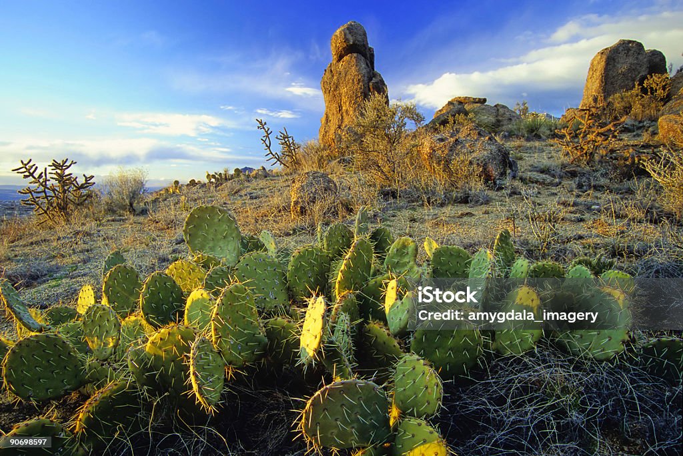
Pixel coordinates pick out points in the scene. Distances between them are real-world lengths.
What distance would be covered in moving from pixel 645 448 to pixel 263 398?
167cm

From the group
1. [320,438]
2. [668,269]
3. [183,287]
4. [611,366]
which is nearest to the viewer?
[320,438]

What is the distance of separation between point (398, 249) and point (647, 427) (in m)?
1.48

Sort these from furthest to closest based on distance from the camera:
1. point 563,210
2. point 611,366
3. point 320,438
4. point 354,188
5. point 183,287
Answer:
point 354,188
point 563,210
point 183,287
point 611,366
point 320,438

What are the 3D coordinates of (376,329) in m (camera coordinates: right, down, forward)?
(0.17, 0.49, 1.81)

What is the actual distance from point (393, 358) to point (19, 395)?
1623 millimetres

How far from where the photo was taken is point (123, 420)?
1592 mm

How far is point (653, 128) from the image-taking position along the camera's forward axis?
11469 millimetres

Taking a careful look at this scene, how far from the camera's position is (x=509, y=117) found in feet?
52.4

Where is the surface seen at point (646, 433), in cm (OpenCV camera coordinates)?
(134, 90, 166)

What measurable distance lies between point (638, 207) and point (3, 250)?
371 inches

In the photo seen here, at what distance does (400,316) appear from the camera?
1.74 meters

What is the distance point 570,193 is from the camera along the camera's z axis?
641 cm

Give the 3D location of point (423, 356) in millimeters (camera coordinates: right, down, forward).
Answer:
(378, 592, 1741)

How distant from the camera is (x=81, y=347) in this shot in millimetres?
1967

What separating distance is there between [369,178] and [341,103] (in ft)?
34.1

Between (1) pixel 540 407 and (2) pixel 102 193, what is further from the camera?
(2) pixel 102 193

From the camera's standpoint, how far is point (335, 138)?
14992 millimetres

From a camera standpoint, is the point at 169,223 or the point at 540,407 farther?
the point at 169,223

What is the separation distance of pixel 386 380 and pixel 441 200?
4884mm

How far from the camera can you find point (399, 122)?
27.6 feet

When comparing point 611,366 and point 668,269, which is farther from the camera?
point 668,269

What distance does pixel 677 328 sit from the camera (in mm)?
2371
